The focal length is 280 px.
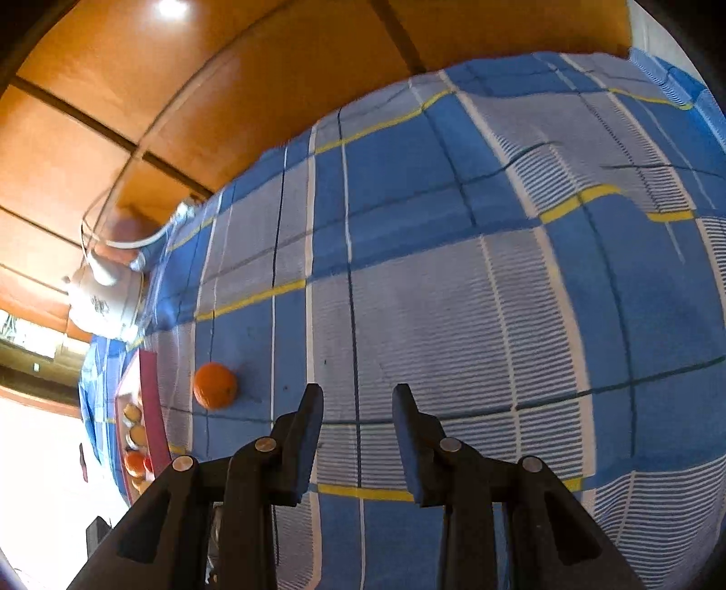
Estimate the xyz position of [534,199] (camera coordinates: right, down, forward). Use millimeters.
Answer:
(116, -77, 144)

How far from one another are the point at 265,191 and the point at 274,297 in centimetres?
14.9

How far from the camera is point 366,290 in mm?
191

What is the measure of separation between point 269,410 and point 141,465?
297mm

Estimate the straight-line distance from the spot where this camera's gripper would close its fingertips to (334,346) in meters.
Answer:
0.066

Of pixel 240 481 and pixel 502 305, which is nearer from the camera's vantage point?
pixel 240 481

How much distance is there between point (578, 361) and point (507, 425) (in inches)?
2.06

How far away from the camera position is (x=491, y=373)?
13.7 centimetres

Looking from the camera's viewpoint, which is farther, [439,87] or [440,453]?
[439,87]

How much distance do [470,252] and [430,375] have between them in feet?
0.262

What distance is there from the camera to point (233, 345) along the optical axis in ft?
0.807

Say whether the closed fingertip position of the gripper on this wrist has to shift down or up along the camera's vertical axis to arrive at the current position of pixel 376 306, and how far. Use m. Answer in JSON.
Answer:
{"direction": "up", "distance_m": 0.043}

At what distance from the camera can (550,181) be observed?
0.430 feet

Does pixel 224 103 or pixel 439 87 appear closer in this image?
pixel 439 87

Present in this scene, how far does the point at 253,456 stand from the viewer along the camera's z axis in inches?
2.79

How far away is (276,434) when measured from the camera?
8.5cm

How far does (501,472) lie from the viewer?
6.7cm

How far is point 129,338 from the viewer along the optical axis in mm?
420

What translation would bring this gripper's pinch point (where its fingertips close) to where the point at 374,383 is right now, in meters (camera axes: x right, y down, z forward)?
(0.009, 0.005, 0.040)

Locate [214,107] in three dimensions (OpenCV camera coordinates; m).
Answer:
(-0.191, -0.279, 0.256)

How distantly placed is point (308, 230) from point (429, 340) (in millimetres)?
146

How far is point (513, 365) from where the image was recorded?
13.2 cm

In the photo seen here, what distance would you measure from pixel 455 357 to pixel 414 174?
0.144 metres

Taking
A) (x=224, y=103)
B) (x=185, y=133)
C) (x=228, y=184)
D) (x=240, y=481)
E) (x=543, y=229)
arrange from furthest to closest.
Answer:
1. (x=228, y=184)
2. (x=185, y=133)
3. (x=224, y=103)
4. (x=543, y=229)
5. (x=240, y=481)

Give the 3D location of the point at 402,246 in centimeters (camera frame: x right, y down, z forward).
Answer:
(3.1, -4.9, 18.7)

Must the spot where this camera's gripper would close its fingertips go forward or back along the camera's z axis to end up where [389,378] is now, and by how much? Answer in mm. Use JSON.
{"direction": "forward", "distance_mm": 37}

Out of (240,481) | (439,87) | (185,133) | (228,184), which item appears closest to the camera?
(240,481)
